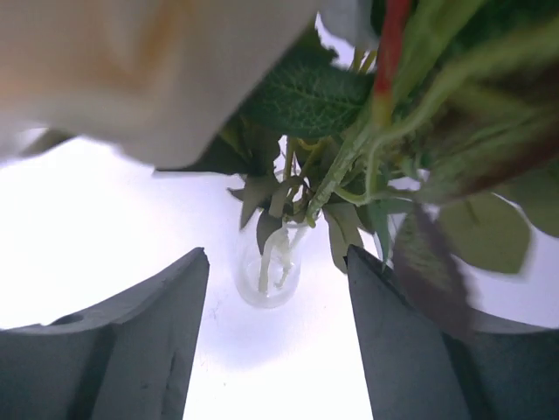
**What's the 3D distance point (x=37, y=237) to point (x=438, y=396) (cm)?**
approx. 43.8 cm

**If you stretched a string from point (x=78, y=262) straight to point (x=452, y=359), how long would it be (cm)?**
approx. 40.5 cm

**Tell me the distance between the camera and point (x=452, y=359). Use cm.**
approx. 6.0 cm

**Estimate the distance between the camera and point (x=78, y=262). Use cm.**
approx. 37.4 cm

**Would you say point (x=37, y=237) is behind point (x=438, y=396), depth-wise, from the camera's view? Answer yes or no.**
yes

**Distance of point (x=105, y=227) from the lens (cm)?**
approx. 39.3 cm

**Point (x=388, y=377) or point (x=341, y=280), which one's closer?**
point (x=388, y=377)

**Report the point-to-point distance between point (x=388, y=377) and point (x=341, y=280). Use cm.**
approx. 30.8 cm

